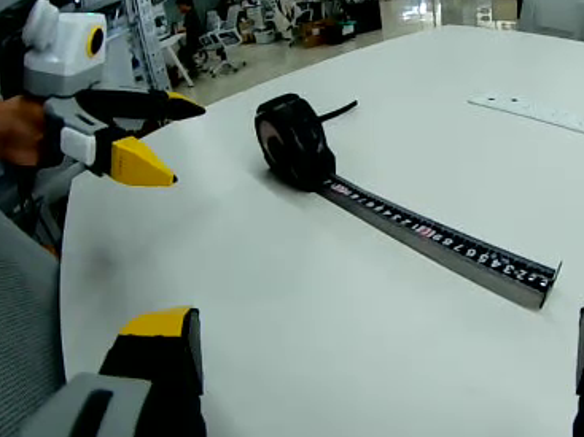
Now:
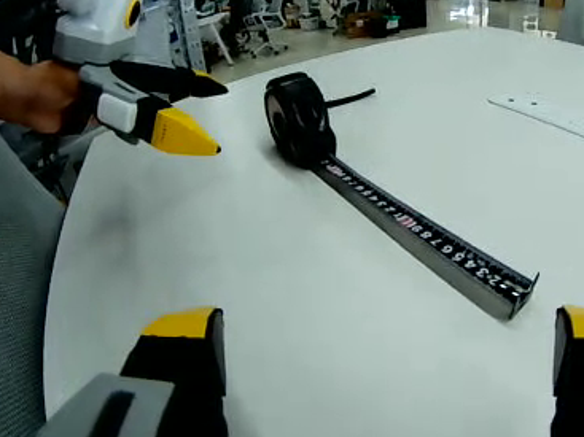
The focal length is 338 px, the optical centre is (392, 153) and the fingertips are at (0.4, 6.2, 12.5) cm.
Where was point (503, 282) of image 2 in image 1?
[530, 275]
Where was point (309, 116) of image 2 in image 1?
[308, 138]
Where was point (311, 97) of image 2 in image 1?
[306, 119]
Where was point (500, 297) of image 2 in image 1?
[529, 289]
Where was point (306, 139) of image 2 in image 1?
[304, 160]
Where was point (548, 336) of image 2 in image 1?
[572, 331]
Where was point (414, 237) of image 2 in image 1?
[435, 245]
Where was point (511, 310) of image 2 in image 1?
[542, 299]
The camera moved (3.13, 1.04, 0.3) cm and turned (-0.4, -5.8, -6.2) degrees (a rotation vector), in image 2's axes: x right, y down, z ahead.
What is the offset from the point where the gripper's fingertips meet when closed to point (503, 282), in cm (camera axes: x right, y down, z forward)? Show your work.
In image 1: (530, 275)
Lens distortion: too large to triangulate
Estimated depth ≈ 17.8 cm
Right of the camera ≈ 6.4 cm
Down from the camera ≈ 7.5 cm
From the fingertips = (right, down, depth) − fingertips = (6.4, 7.5, 17.8) − (0.4, 6.2, 12.5) = (6.0, 1.3, 5.3) cm
If I closed now, would that point be between the fingertips? no
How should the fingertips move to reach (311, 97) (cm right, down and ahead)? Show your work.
In image 1: (306, 119)
Lens distortion: small
Corrected for the turn = (306, 119) rotated by (0.4, 5.8, 6.2) degrees = (346, 110)
Disparity in x = 346 − 311 = 35 px
Pixels from centre = 346 − 392 = -46 px
Depth = (focal length × move right − pixels from centre × move ahead) ÷ disparity = (338 × 3.13 − (-46) × 0.3) ÷ 35 = (1057.94 − (-13.8)) ÷ 35 = 1071.74 ÷ 35 = 30.6 cm
Right of the camera ≈ -7.6 cm
Down from the camera ≈ -5.2 cm
From the fingertips = (right, down, depth) − fingertips = (-7.6, -5.2, 30.6) − (0.4, 6.2, 12.5) = (-8.0, -11.4, 18.1) cm
If I closed now, would that point be between the fingertips? no
